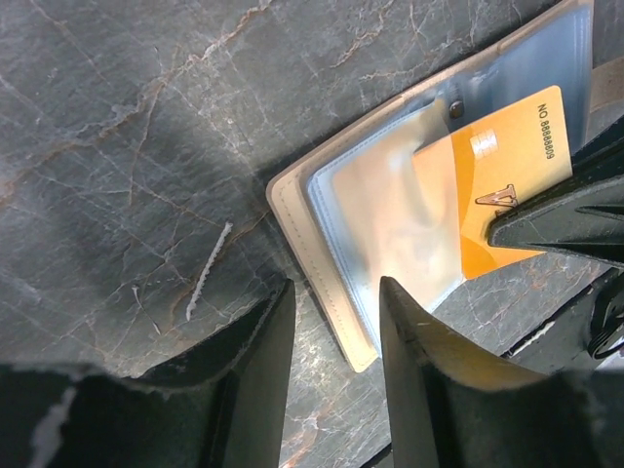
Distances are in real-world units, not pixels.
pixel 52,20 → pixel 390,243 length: 0.117 meters
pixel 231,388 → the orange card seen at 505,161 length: 0.133 meters
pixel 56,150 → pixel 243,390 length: 0.074 meters
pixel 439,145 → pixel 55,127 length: 0.116 meters
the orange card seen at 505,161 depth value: 0.153 meters
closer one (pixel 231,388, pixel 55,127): pixel 231,388
